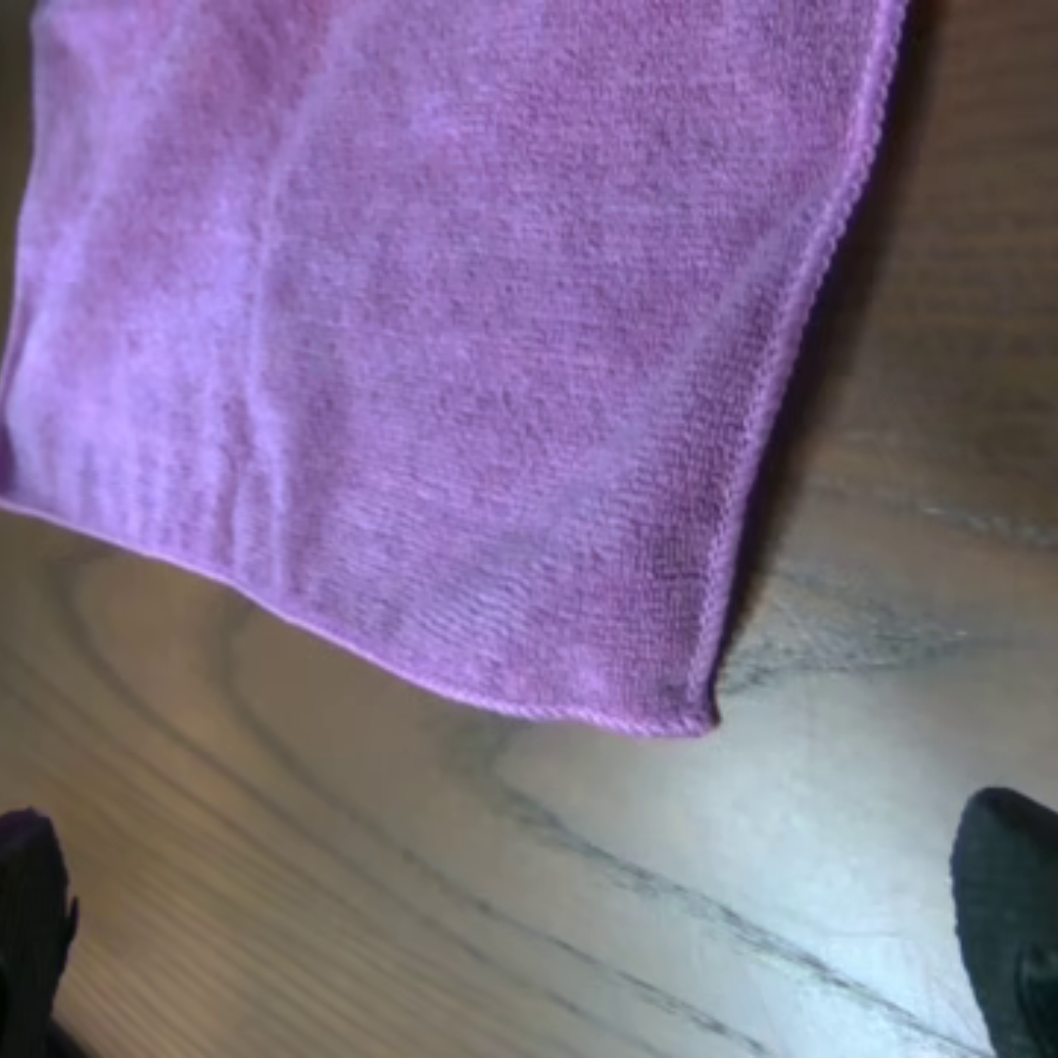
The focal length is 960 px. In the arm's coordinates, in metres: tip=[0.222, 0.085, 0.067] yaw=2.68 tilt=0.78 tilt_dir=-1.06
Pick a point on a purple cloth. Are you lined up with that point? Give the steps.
Purple cloth: at (427, 230)
Going straight down, the gripper lands at: (798, 733)
Error right in the picture ≈ -0.084 m
Error up in the picture ≈ 0.097 m
Picture right, in the arm's axes = (cos(yaw), sin(yaw)) = (cos(2.68), sin(2.68)) = (-0.895, 0.445)
Picture up, in the arm's axes = (-sin(yaw), cos(yaw)) = (-0.445, -0.895)
Move = error right * picture right + error up * picture up = -0.084 * (-0.895, 0.445) + 0.097 * (-0.445, -0.895) = (0.032, -0.124) m
Target = tip + move = (0.222, 0.085) + (0.032, -0.124) = (0.254, -0.039) m
Length of the move = sqrt(0.032^2 + (-0.124)^2) = 0.128 m
Lined up (within 0.02 m)? 0.128 >= 0.02, so no
